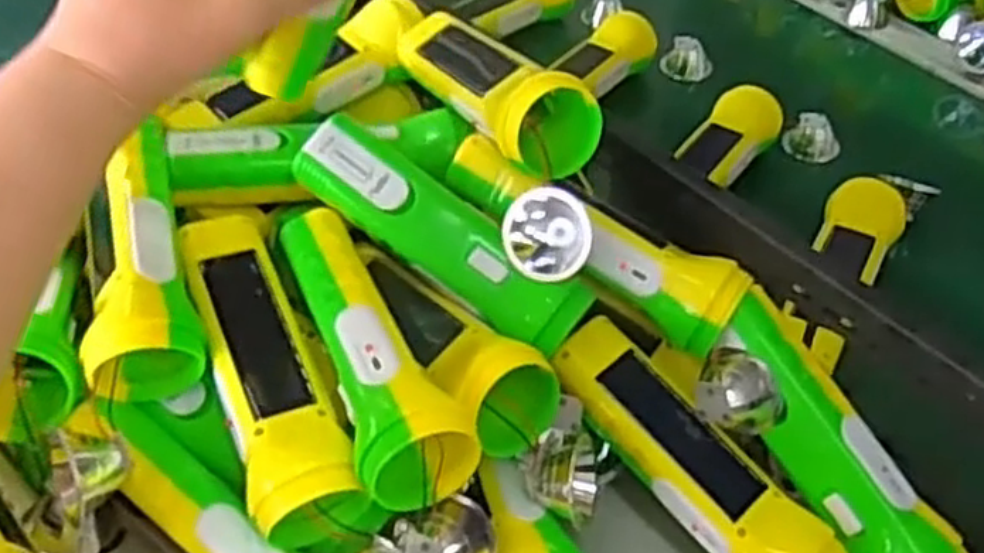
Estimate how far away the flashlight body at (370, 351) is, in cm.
45.7
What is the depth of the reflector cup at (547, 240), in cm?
49.1
